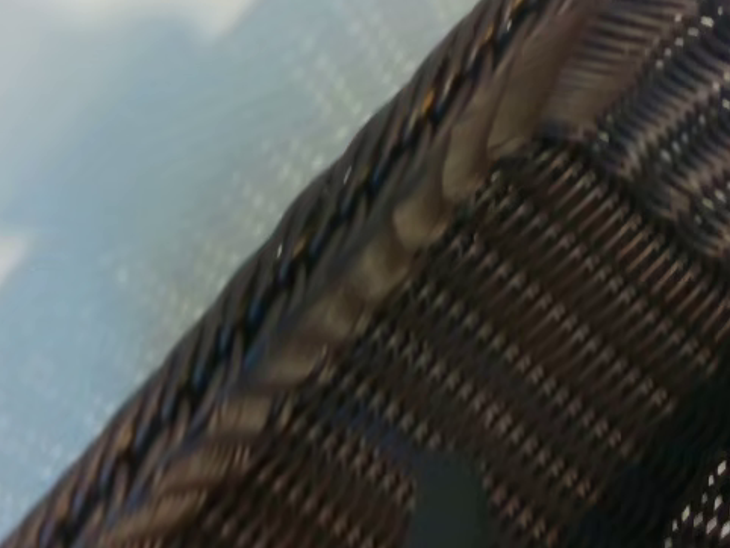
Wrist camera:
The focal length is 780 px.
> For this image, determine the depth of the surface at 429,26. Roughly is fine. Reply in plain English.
Judging by eye, the surface at 429,26 is 28 centimeters from the camera.
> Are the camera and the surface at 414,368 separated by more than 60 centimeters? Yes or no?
No.
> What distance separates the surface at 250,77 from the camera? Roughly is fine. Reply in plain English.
The surface at 250,77 lies at roughly 27 centimeters from the camera.
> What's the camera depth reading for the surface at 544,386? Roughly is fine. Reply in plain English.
The range from the camera to the surface at 544,386 is 27 centimeters.
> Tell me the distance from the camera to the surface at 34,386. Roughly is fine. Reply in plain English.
The distance from the camera to the surface at 34,386 is 25 centimeters.
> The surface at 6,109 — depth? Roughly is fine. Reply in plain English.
The surface at 6,109 has a depth from the camera of 25 centimeters.
